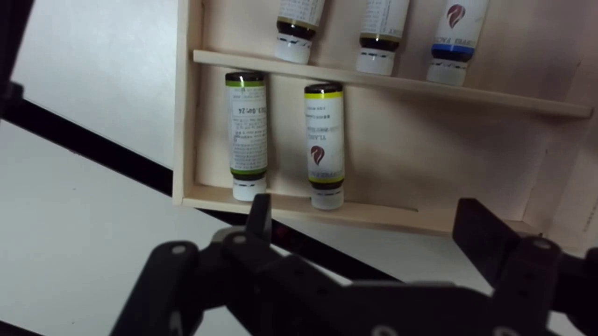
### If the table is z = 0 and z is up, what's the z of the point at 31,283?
0.0 cm

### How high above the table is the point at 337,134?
2.4 cm

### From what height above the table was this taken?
22.8 cm

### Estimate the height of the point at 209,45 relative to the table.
0.0 cm

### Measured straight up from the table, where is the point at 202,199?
2.6 cm

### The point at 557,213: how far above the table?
2.9 cm

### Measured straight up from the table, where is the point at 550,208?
2.4 cm

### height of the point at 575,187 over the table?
2.9 cm

